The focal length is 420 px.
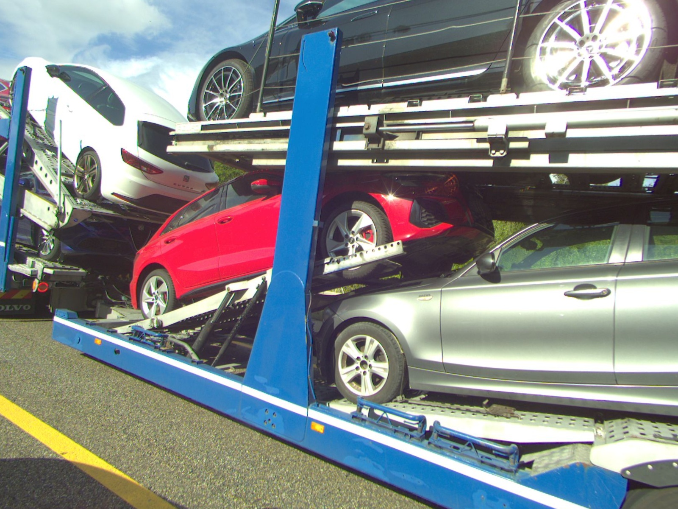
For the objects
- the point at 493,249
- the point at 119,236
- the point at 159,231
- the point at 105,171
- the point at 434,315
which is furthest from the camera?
the point at 159,231

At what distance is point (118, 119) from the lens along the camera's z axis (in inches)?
221

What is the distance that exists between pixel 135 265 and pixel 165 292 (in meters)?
3.00

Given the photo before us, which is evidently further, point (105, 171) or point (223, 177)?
point (223, 177)

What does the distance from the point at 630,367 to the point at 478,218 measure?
1.37 metres

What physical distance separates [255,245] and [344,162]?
4.63 feet

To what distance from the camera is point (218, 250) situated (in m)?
4.27

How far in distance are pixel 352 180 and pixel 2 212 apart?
631 centimetres

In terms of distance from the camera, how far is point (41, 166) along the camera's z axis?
19.1ft

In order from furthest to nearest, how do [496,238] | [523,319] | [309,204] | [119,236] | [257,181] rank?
[119,236] → [257,181] → [496,238] → [309,204] → [523,319]

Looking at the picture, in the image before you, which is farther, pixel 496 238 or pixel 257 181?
pixel 257 181

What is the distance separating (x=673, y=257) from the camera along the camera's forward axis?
7.19 ft

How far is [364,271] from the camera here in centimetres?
300

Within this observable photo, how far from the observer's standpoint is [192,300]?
4414 mm

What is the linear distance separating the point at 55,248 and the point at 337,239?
16.0 feet

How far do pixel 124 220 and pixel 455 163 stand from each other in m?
4.92

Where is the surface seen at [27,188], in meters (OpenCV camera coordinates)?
(-4.29, -0.88, 5.93)

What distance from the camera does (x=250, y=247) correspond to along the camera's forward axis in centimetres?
402

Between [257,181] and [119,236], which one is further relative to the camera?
[119,236]

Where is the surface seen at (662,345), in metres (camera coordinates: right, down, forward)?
(1.74, 0.47, 2.18)

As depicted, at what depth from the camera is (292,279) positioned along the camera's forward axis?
3346mm

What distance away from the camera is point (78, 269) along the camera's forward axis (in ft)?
19.4

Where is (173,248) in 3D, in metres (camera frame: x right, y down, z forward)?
(-1.84, -0.07, 4.73)
